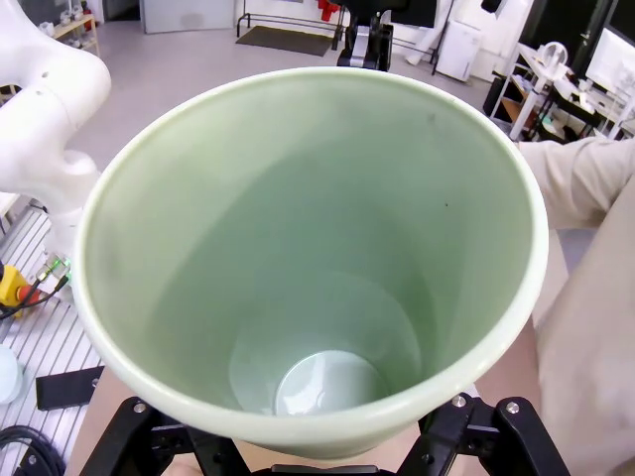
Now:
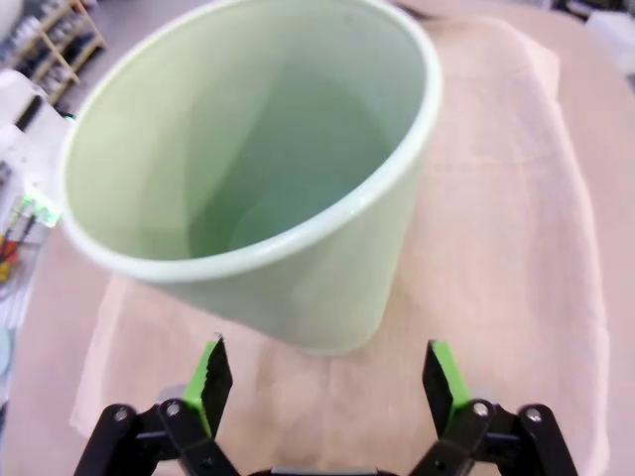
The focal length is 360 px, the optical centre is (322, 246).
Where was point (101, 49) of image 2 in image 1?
hidden
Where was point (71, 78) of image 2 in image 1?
hidden
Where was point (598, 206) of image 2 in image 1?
[478, 382]
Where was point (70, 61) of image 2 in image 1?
hidden
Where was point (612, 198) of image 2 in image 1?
[488, 378]
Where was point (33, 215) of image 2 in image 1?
[65, 277]
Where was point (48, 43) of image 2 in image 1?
hidden
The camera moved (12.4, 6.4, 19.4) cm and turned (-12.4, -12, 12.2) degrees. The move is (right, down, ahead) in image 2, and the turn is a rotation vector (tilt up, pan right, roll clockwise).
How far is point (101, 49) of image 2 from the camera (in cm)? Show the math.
Match in image 1: hidden, so can't triangulate
Depth ≈ 229.4 cm
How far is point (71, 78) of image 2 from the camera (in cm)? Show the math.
Match in image 1: hidden, so can't triangulate
Depth ≈ 203.0 cm
